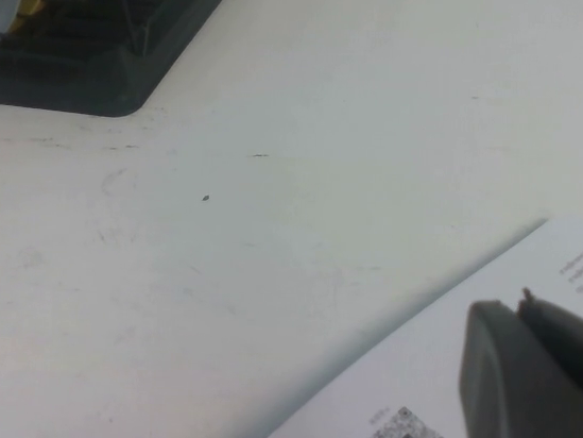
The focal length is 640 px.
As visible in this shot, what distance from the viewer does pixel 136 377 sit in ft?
0.878

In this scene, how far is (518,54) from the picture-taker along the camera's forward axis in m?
0.465

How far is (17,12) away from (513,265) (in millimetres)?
363

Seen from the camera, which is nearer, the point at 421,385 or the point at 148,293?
the point at 421,385

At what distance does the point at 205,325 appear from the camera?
28.7 cm

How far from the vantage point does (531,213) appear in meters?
0.336

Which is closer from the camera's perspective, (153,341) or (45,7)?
(153,341)

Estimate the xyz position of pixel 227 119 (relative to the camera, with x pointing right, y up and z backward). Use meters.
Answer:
(-0.042, 0.065, -0.418)

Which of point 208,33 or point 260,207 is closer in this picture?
point 260,207

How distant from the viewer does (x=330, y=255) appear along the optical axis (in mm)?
318

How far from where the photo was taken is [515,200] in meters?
0.345

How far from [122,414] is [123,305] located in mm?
58

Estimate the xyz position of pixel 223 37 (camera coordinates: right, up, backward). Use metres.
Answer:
(-0.054, 0.144, -0.509)

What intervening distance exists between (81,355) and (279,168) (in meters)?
0.157

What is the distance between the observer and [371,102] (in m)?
0.425

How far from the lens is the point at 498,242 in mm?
321

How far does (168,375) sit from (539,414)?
0.213 meters

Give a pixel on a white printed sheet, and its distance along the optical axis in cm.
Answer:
[416, 371], 25.8 cm
